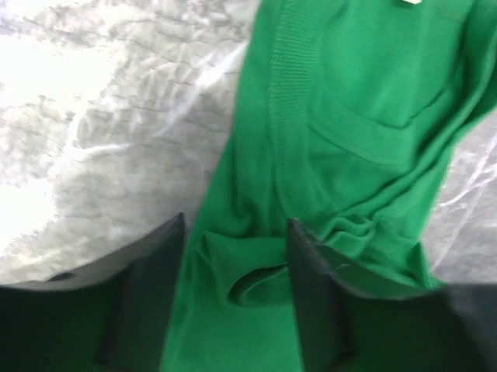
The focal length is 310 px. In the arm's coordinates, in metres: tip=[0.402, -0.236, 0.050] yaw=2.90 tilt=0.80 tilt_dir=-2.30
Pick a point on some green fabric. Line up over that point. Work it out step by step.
Green fabric: pixel (361, 93)
Spot straight below the gripper: (219, 212)
Offset right in the picture: about 0.089 m
Offset up in the picture: about 0.067 m
Picture right, in the arm's axes = (cos(yaw), sin(yaw)) = (cos(2.90), sin(2.90)) = (-0.971, 0.239)
Picture up, in the arm's axes = (-sin(yaw), cos(yaw)) = (-0.239, -0.971)
Move = offset right * picture right + offset up * picture up = 0.089 * (-0.971, 0.239) + 0.067 * (-0.239, -0.971) = (-0.102, -0.044) m
New position = tip + move = (0.402, -0.236) + (-0.102, -0.044) = (0.300, -0.280) m
Length of the move = sqrt((-0.102)^2 + (-0.044)^2) = 0.111 m
Lined up before moving (within 0.02 m)? 0.111 >= 0.02, so no
